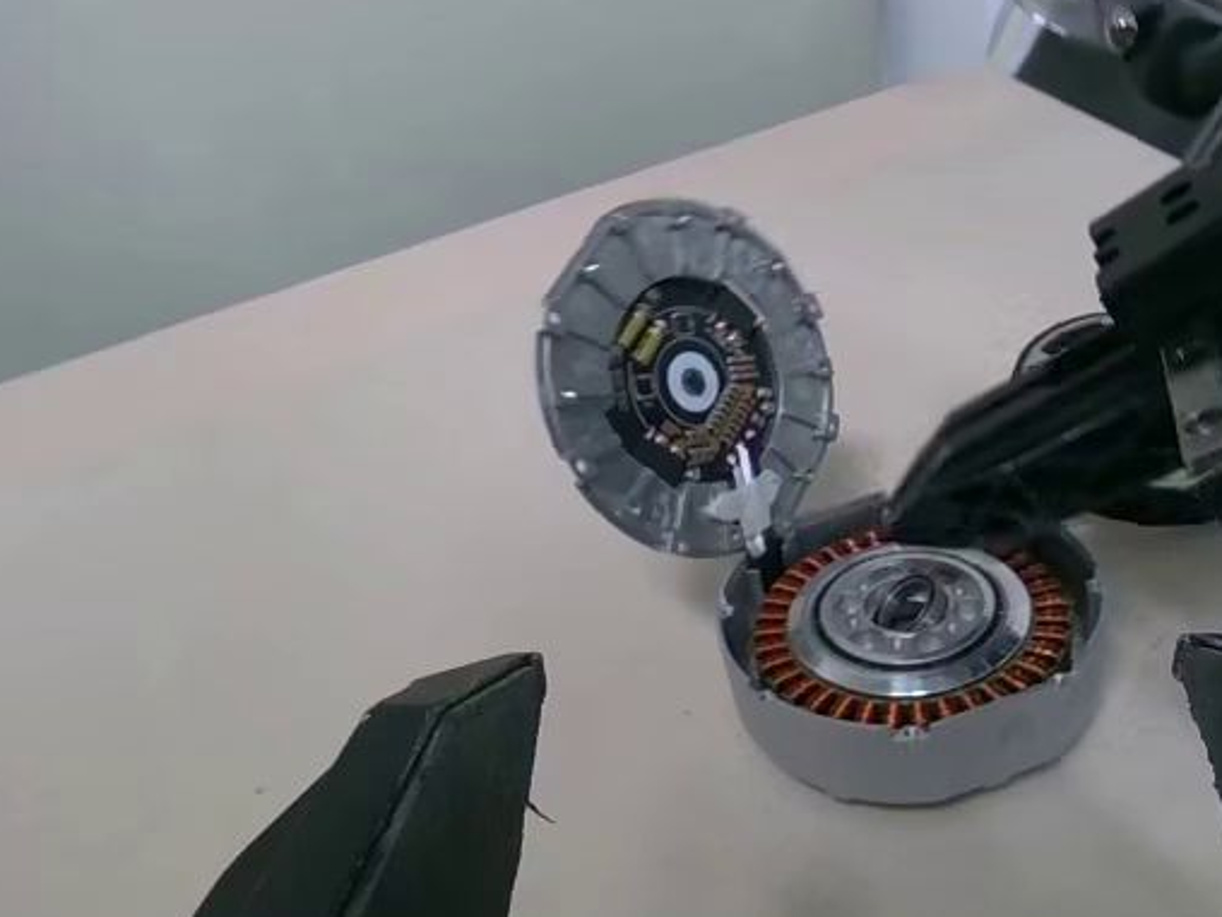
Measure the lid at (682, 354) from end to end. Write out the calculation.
True span ≈ 7.6 cm
Endpoints: (668, 201), (701, 554)
Span in the image = √((701 − 668)² + (554 − 201)²) = 355 px
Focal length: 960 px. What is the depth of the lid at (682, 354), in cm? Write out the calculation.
Depth = focal length × true span ÷ span in the image = 960 × 7.6 ÷ 355 = 20.6 cm
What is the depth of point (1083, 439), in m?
0.18
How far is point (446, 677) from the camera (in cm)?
9.2
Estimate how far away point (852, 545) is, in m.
0.22
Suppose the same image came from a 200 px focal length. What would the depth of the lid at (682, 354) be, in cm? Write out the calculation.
Depth = focal length × true span ÷ span in the image = 200 × 7.6 ÷ 355 = 4.3 cm
